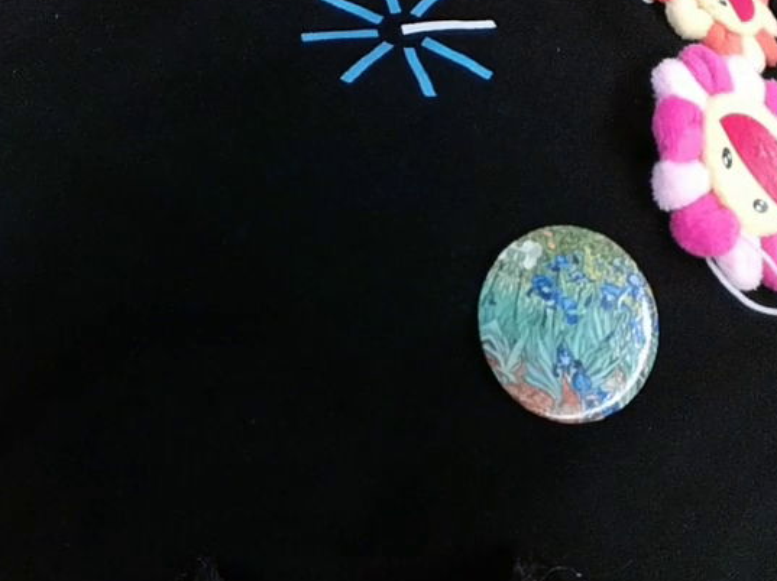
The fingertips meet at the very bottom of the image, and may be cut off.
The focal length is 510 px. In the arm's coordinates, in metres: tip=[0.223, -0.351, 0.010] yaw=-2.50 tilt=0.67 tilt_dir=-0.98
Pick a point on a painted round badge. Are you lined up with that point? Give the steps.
Painted round badge: at (566, 307)
Spot straight below the gripper: (366, 578)
Gap right in the picture ≈ 0.043 m
Gap up in the picture ≈ 0.054 m
Picture right, in the arm's axes = (cos(yaw), sin(yaw)) = (cos(-2.50), sin(-2.50)) = (-0.801, -0.598)
Picture up, in the arm's axes = (-sin(yaw), cos(yaw)) = (0.598, -0.801)
Move = gap right × picture right + gap up × picture up = 0.043 × (-0.801, -0.598) + 0.054 × (0.598, -0.801) = (-0.002, -0.069) m
Goal = tip + move = (0.223, -0.351) + (-0.002, -0.069) = (0.221, -0.420) m
Length of the move = √((-0.002)² + (-0.069)²) = 0.069 m
Lined up (within 0.02 m)? 0.069 ≥ 0.02, so no
